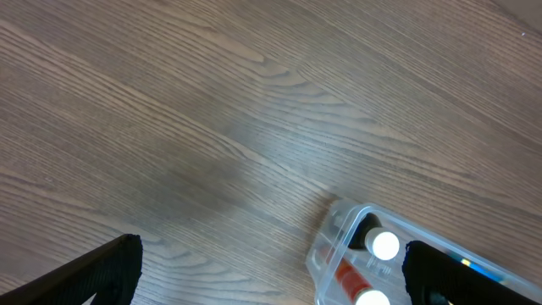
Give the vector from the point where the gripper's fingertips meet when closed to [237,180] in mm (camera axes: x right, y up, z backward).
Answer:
(-47, -3, -282)

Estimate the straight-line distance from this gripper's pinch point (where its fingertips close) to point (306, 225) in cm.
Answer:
30.9

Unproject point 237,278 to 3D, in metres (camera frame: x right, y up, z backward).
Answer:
(-0.048, -0.173, -0.381)

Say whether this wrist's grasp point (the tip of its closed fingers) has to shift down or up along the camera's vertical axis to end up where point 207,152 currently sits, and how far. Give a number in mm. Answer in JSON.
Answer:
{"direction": "up", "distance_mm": 34}

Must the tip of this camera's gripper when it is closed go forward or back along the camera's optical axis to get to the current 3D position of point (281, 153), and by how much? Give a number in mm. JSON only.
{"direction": "forward", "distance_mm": 289}

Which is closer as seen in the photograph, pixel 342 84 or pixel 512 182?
pixel 342 84

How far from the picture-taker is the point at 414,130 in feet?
1.348

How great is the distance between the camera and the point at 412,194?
0.413m

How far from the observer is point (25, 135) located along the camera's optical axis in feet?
1.121

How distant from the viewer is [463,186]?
424mm

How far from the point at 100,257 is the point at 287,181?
0.321 m

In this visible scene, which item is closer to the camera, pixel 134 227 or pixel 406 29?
pixel 134 227

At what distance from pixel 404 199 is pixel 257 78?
0.281m

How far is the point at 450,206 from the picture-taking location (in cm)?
42.2

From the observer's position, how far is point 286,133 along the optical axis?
1.263 ft

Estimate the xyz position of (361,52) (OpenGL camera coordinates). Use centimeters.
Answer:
(12.9, 14.5, -39.7)

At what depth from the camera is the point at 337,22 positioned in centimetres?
39.1

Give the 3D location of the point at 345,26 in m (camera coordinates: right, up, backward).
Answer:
(0.104, 0.182, -0.393)

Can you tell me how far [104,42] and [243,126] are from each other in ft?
0.682

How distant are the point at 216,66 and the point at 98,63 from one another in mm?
149

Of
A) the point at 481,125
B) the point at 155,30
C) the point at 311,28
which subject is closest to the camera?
the point at 155,30

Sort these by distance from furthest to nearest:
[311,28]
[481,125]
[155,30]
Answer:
[481,125]
[311,28]
[155,30]

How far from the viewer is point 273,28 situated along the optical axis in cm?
37.9

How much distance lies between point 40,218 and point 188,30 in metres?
0.308

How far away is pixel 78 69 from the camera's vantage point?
1.141 feet

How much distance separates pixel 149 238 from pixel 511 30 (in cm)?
62.3

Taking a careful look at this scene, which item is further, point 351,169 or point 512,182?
point 512,182
